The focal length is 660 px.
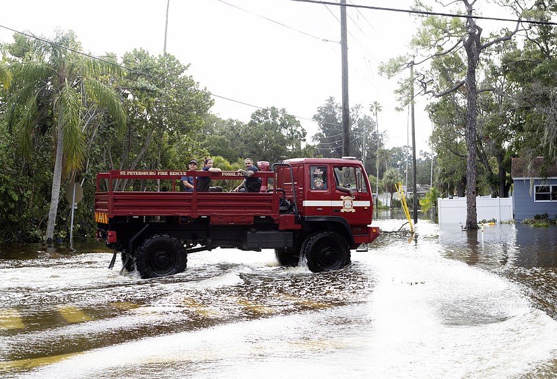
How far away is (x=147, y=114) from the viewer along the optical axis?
99.0ft

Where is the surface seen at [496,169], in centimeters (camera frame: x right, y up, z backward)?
(1677, 152, -5152)

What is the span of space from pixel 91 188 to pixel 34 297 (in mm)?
18146

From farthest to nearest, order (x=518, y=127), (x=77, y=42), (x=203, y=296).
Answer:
(x=518, y=127)
(x=77, y=42)
(x=203, y=296)

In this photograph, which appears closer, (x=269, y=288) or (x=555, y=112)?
(x=269, y=288)

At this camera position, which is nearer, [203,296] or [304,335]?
[304,335]

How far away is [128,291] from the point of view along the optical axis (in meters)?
11.8

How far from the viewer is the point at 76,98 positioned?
867 inches

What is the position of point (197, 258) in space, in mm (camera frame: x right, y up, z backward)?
(-2237, -1881, -18151)

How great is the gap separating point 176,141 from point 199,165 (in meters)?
4.23

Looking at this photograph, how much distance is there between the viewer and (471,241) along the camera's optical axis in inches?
914

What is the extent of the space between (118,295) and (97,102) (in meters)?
13.8

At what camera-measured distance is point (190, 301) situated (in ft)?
35.4

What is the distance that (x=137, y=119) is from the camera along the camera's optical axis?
97.9 feet

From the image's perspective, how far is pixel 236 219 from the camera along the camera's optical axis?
45.4 ft

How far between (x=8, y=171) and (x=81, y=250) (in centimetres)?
591

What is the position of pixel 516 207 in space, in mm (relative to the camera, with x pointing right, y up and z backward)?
(13741, -998, -38639)

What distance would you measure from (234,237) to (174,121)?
57.1ft

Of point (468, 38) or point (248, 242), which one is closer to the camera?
point (248, 242)

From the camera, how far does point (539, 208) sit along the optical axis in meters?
38.4

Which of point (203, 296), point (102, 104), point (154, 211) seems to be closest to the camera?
point (203, 296)

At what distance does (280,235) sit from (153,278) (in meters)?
2.85

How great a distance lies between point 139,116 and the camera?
2985cm
